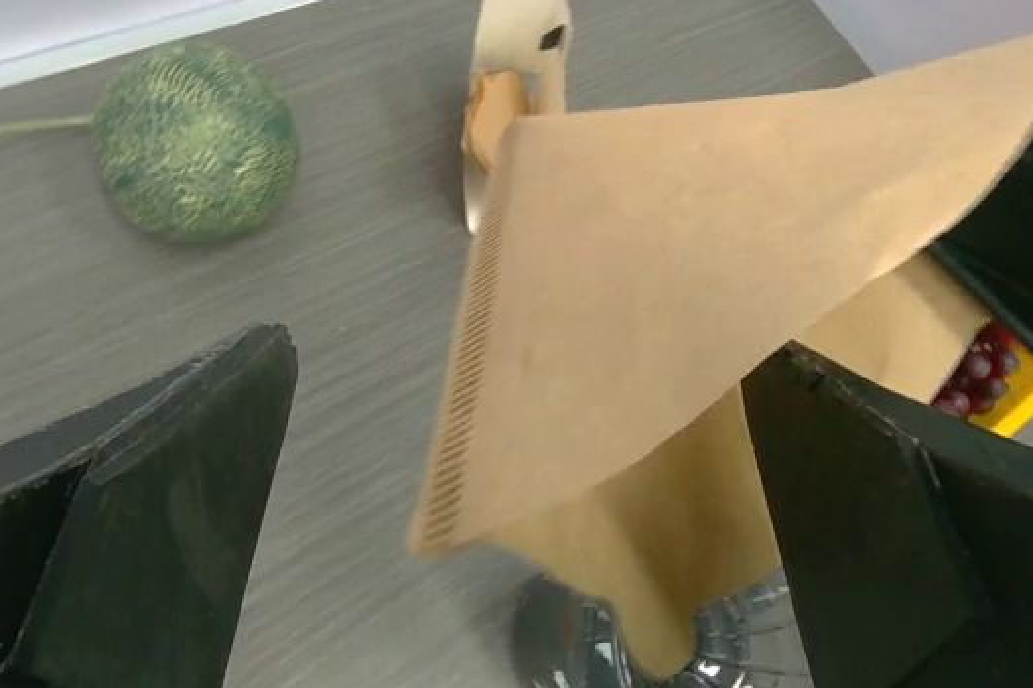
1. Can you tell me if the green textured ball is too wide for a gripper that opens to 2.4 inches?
yes
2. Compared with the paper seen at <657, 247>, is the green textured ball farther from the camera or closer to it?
farther
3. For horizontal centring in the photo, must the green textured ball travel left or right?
right
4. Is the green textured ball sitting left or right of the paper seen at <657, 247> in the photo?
left
